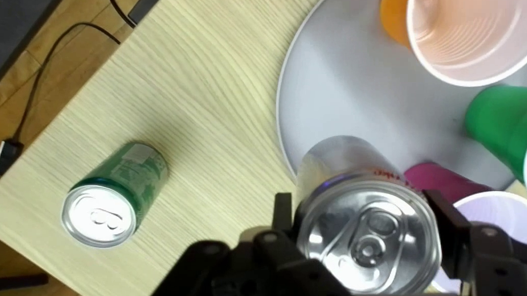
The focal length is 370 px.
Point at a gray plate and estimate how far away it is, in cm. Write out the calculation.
Position in the image: (359, 91)
Edges: (279, 79), (476, 93)
Apparent span = sqrt((476 - 279)^2 + (93 - 79)^2) = 197 px
Actual span ≈ 18.9 cm
Distance = focal length * actual span / apparent span = 370 * 18.9 / 197 = 35.5 cm
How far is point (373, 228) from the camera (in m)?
0.143
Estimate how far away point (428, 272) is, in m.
0.142
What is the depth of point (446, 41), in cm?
32.2
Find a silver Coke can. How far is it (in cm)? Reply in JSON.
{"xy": [365, 222], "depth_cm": 14.3}
